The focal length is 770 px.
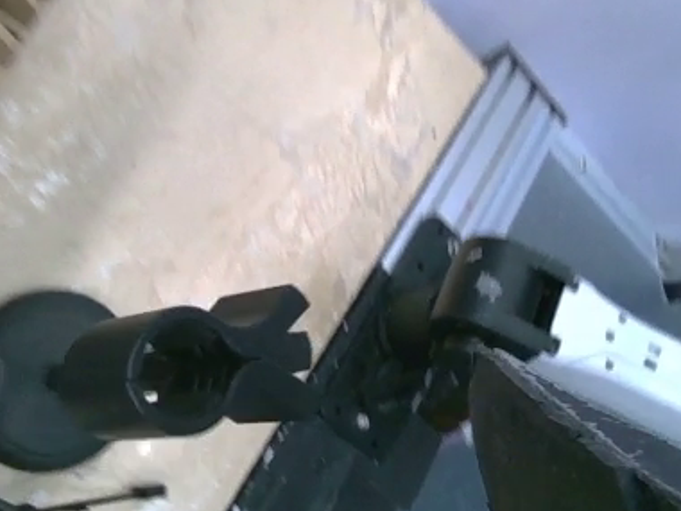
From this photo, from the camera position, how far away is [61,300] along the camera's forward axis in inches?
18.74

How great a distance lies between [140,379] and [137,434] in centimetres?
2.7

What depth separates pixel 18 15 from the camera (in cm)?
29.7

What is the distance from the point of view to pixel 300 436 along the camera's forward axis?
1.828ft

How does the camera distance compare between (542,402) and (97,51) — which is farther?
(97,51)

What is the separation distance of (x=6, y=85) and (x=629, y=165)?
0.597 meters

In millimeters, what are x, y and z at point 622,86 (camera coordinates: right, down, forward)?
(259, -156, 728)

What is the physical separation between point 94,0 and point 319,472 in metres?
0.374

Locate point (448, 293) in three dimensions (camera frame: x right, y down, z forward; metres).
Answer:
(0.070, 0.024, 0.516)

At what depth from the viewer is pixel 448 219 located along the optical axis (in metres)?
0.677

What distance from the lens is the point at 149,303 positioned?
0.515 metres

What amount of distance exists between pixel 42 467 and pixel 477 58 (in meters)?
0.547

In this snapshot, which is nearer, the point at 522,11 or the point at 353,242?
the point at 353,242

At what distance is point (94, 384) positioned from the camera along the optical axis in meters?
0.257

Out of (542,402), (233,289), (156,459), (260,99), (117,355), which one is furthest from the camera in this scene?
(260,99)

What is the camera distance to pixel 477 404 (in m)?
0.144

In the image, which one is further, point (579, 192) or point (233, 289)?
point (579, 192)

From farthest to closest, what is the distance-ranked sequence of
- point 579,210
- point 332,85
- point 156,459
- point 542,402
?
point 579,210, point 332,85, point 156,459, point 542,402

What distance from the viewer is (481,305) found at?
0.495 meters

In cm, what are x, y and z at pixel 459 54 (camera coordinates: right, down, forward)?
(11.0, -18.9, 72.9)

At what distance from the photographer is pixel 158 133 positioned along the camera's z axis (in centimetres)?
53.9

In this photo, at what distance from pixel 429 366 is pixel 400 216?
132 mm
